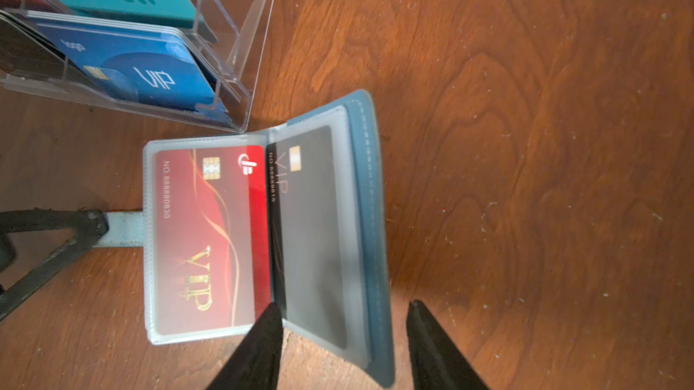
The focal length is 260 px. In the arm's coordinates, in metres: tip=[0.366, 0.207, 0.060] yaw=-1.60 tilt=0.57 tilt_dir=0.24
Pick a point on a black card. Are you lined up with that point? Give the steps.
Black card: at (310, 231)
Where the gripper would land: (357, 272)
Error right in the image: about -0.015 m
Error up in the image: about 0.028 m
Image right, in the arm's axes = (cos(yaw), sin(yaw)) = (cos(-1.60), sin(-1.60)) = (-0.029, -1.000)
Image up, in the arm's axes = (-sin(yaw), cos(yaw)) = (1.000, -0.029)
Move = error right * image right + error up * image up = -0.015 * (-0.029, -1.000) + 0.028 * (1.000, -0.029) = (0.028, 0.014) m
Goal = tip + move = (0.366, 0.207) + (0.028, 0.014) = (0.394, 0.221) m
Distance to move = sqrt(0.028^2 + 0.014^2) = 0.031 m
Lined up (within 0.02 m)? 0.031 >= 0.02, so no
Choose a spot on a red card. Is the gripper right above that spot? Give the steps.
Red card: at (206, 239)
Where the gripper would land: (357, 272)
Error right in the image: about -0.073 m
Error up in the image: about 0.020 m
Image right, in the arm's axes = (cos(yaw), sin(yaw)) = (cos(-1.60), sin(-1.60)) = (-0.029, -1.000)
Image up, in the arm's axes = (-sin(yaw), cos(yaw)) = (1.000, -0.029)
Move = error right * image right + error up * image up = -0.073 * (-0.029, -1.000) + 0.020 * (1.000, -0.029) = (0.022, 0.072) m
Goal = tip + move = (0.366, 0.207) + (0.022, 0.072) = (0.388, 0.279) m
Distance to move = sqrt(0.022^2 + 0.072^2) = 0.075 m
Lined up (within 0.02 m)? 0.075 >= 0.02, so no
